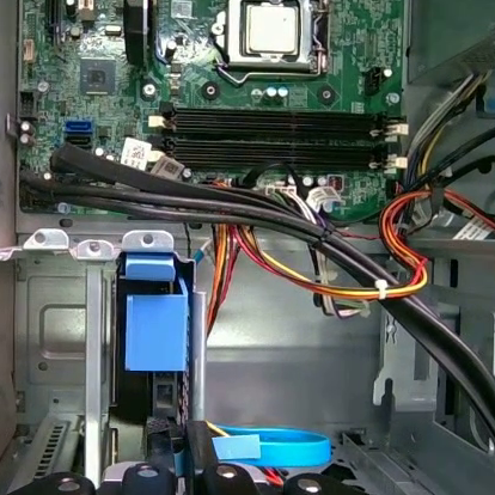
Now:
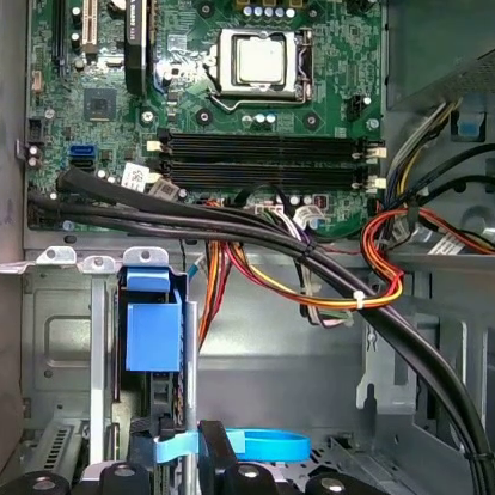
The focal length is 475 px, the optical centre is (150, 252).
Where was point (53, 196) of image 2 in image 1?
[47, 176]
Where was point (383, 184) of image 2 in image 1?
[403, 164]
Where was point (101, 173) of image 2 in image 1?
[98, 151]
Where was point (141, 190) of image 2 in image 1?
[142, 169]
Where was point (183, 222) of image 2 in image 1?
[188, 204]
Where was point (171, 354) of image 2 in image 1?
[176, 350]
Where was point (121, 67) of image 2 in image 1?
[120, 35]
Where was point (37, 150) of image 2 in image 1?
[30, 125]
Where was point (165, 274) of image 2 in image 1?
[169, 261]
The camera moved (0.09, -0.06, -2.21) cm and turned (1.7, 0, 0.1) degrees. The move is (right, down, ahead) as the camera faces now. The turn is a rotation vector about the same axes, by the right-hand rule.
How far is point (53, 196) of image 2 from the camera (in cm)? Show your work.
Match in image 1: (47, 176)
Lens distortion: small
Without the rotation = (47, 176) rotated by (-1.7, 0, -0.1) degrees = (47, 191)
Parallax in x = 47 − 53 = -6 px, too small to triangulate
Depth ≈ 30.6 cm
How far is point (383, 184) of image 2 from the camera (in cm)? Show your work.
Match in image 1: (403, 164)
Lens distortion: small
Without the rotation = (403, 164) rotated by (-1.7, 0, -0.1) degrees = (402, 178)
Parallax in x = 402 − 383 = 19 px
Pixels from centre = 402 − 150 = 252 px
Depth = (focal length × move right − pixels from centre × move ahead) / parallax = (475 × 0.09 − 252 × (-2.21)) / 19 = (42.75 − (-556.92)) / 19 = 599.67 / 19 = 31.6 cm
